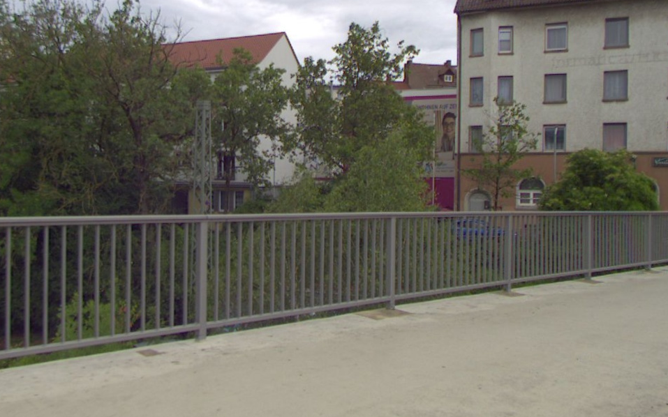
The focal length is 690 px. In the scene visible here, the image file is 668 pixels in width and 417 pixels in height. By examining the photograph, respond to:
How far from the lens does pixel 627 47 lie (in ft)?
148

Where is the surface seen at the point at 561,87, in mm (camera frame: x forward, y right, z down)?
(46654, 14219, -7454)

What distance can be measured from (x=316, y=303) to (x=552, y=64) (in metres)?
34.2

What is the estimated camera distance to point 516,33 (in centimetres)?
4687

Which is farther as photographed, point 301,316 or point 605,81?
point 605,81

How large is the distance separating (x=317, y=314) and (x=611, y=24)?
3732cm

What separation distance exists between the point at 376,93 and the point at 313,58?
3.92 metres

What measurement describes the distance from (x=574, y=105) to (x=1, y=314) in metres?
36.1

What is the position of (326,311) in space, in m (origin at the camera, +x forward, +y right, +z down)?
(16.45, -0.22, 2.31)

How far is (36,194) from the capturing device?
31596 millimetres

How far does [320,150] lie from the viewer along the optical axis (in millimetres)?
39775

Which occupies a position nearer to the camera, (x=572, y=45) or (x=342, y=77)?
(x=342, y=77)

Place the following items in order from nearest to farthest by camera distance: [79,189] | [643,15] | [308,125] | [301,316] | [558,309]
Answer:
[558,309] → [301,316] → [79,189] → [308,125] → [643,15]

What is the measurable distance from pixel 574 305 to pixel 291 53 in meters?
52.8

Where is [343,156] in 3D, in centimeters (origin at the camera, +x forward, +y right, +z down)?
(3509, 37, -252)

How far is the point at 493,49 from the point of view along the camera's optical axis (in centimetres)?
4690

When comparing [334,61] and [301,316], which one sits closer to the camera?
[301,316]

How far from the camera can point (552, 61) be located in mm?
46448

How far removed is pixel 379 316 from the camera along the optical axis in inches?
614

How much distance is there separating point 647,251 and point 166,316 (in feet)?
75.8

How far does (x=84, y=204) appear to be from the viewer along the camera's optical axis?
113 feet

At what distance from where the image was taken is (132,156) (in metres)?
34.4

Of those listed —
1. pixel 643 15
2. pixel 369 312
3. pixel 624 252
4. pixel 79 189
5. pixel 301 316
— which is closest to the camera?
pixel 624 252
